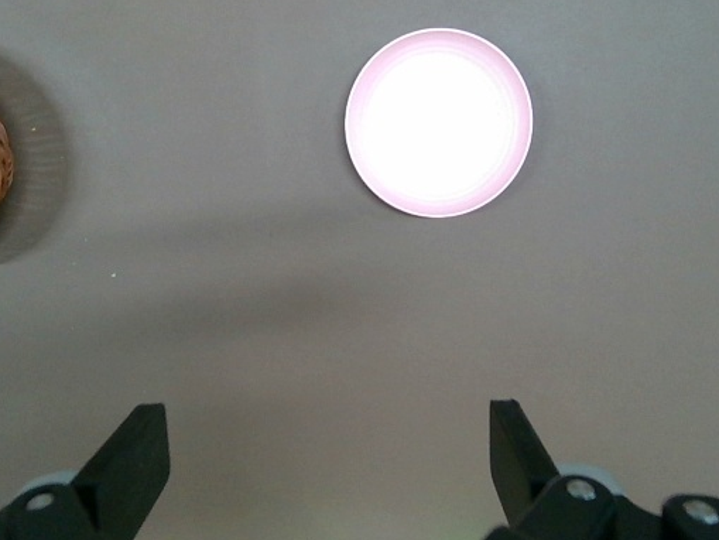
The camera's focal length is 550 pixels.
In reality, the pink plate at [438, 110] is 19 centimetres wide.
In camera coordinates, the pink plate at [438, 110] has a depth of 58 centimetres.
